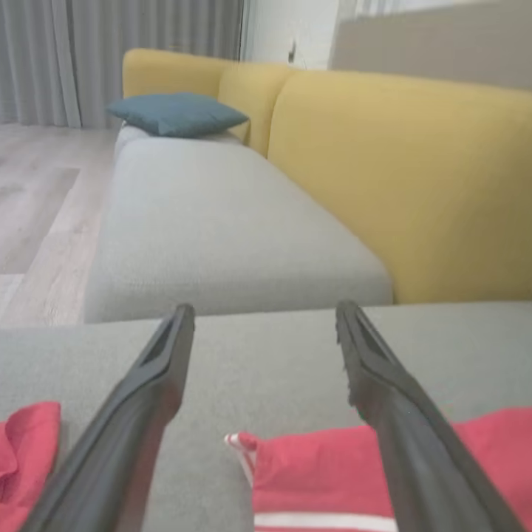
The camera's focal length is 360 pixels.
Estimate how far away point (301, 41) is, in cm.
194.3
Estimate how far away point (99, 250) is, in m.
0.647
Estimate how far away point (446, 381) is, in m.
0.375
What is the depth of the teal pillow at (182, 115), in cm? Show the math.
Real size ~ 59.7 cm
Edges: (114, 115), (246, 115)
Apparent size = 246 - 114 = 132 px
Distance from the camera = focal length * real size / apparent size = 360 * 59.7 / 132 = 162.8 cm
